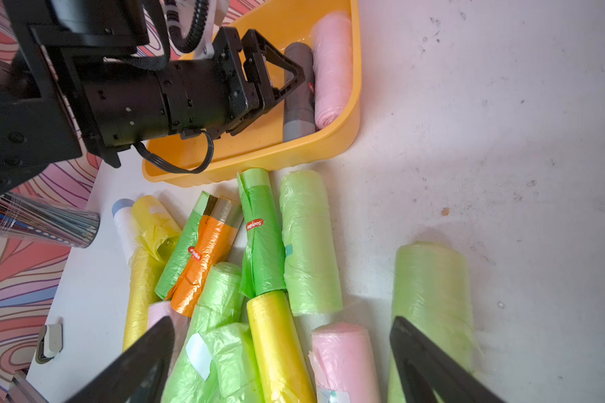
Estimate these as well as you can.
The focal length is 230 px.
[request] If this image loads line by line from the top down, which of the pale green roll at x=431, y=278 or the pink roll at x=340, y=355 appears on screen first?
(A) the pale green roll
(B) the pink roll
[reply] (A) the pale green roll
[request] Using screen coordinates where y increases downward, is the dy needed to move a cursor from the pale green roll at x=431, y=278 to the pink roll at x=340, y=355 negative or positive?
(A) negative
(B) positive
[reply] (B) positive
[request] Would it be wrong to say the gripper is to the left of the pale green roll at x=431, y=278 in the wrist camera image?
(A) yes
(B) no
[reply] (B) no
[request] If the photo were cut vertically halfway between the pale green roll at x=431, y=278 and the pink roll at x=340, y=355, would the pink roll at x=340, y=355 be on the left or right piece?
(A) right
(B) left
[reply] (B) left
